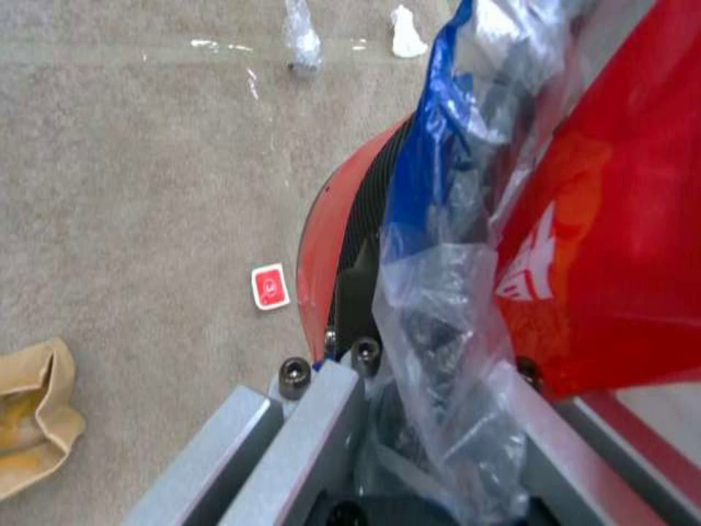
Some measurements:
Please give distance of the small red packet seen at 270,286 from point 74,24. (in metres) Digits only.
0.402
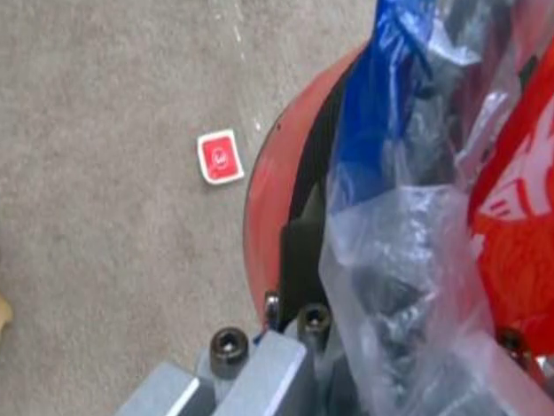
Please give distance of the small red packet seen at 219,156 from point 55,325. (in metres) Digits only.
0.222
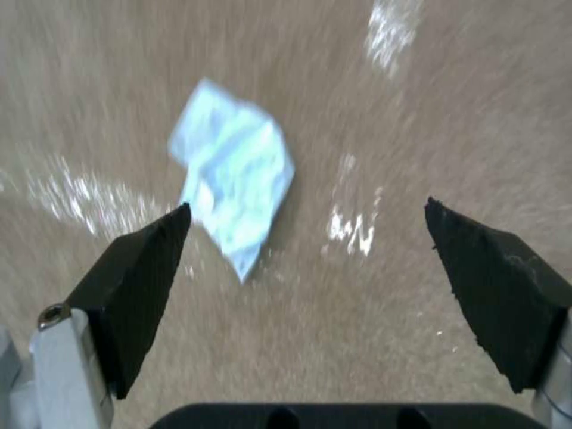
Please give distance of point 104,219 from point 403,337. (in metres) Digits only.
0.320
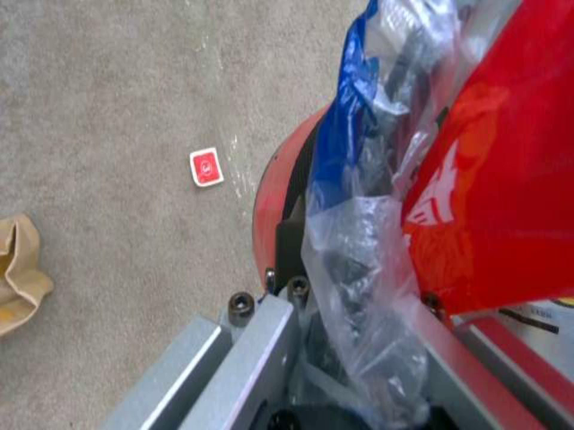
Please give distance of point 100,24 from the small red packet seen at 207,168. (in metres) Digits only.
0.242
